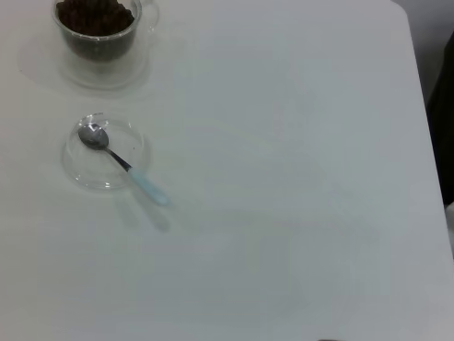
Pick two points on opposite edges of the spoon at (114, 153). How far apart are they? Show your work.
Real span ≈ 11.4 cm
Edges: (82, 127), (167, 197)
Span in pixels = sqrt((167 - 82)^2 + (197 - 127)^2) = 110 px
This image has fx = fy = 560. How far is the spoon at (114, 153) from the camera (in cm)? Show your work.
Depth = focal length * real span / span in pixels = 560 * 11.4 / 110 = 58.0 cm
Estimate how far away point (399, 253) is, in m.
0.537
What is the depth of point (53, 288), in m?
0.483
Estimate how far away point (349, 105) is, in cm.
63.0
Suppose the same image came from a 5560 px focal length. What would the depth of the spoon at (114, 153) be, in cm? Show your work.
Depth = focal length * real span / span in pixels = 5560 * 11.4 / 110 = 576.2 cm
